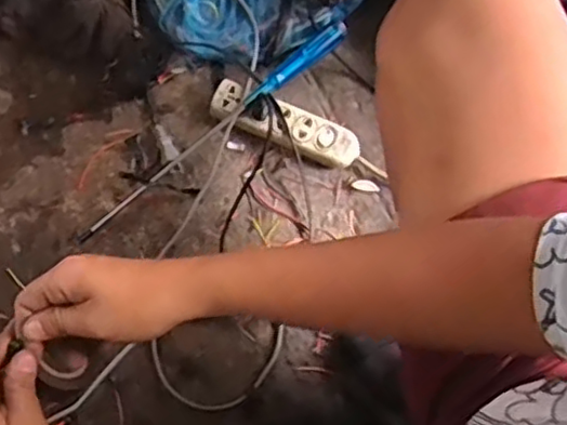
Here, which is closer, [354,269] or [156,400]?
[354,269]

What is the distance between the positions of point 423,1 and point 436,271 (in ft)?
0.84

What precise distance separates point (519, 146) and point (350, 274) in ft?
0.58

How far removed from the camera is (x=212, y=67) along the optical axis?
2.844 feet

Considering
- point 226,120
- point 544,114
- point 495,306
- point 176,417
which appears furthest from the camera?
point 226,120

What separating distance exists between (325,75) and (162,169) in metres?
0.23

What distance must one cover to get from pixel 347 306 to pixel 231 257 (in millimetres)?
77

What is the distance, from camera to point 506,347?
40.7cm

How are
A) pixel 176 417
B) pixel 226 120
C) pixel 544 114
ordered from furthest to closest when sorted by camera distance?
pixel 226 120 → pixel 176 417 → pixel 544 114

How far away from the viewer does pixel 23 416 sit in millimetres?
411

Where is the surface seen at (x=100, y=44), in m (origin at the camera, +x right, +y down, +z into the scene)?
(-0.224, -0.203, 0.834)

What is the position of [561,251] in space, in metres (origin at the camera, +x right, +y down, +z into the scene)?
(0.142, 0.021, 0.378)

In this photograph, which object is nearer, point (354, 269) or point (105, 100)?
point (354, 269)

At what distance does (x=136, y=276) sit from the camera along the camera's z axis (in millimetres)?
422

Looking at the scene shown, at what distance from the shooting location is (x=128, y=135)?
2.710ft

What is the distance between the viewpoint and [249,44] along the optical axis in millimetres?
852

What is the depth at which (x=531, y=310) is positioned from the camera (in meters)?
0.39

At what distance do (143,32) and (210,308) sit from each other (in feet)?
1.76

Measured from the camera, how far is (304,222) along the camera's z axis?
819 mm

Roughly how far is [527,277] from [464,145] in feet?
0.55

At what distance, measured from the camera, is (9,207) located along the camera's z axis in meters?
0.80

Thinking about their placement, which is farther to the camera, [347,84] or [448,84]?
[347,84]

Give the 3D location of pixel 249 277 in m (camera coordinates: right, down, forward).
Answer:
(-0.022, 0.040, 0.422)
